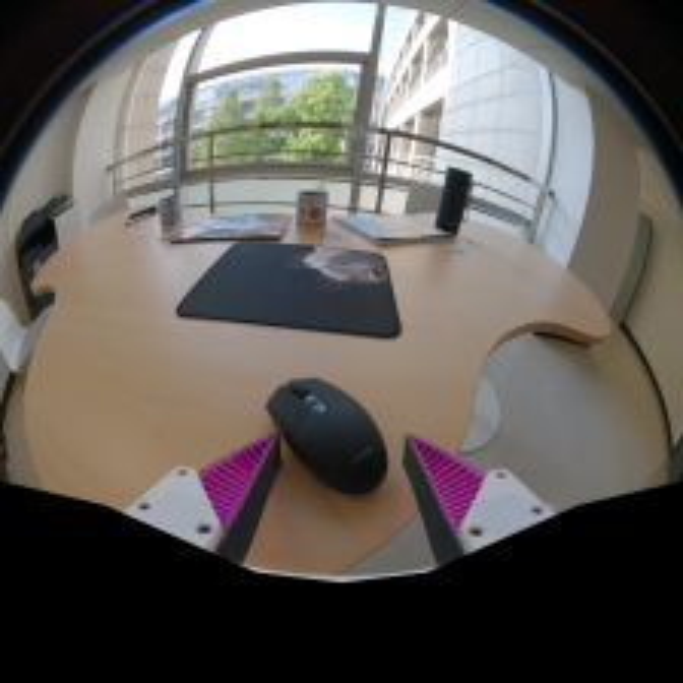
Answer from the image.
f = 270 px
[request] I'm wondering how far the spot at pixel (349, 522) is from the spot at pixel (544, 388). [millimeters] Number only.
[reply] 1835
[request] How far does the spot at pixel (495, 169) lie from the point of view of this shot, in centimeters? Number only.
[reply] 152.0
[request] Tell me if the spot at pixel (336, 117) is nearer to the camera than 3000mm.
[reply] yes
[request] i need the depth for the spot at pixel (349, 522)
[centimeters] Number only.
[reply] 15.7
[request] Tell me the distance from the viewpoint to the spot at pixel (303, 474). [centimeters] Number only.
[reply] 18.4
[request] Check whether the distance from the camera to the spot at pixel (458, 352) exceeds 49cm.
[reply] no
